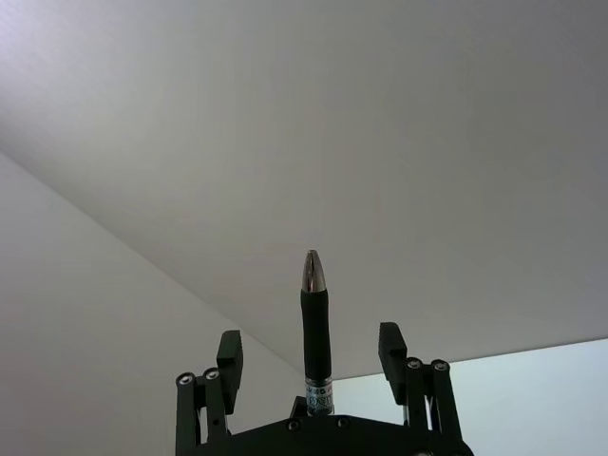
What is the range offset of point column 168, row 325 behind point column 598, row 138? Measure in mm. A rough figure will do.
549 mm, approximately.
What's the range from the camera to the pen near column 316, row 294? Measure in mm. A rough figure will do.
Roughly 148 mm from the viewpoint.
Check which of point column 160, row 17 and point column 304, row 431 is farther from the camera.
Point column 160, row 17 is more distant.
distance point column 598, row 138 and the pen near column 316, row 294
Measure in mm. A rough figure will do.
249 mm
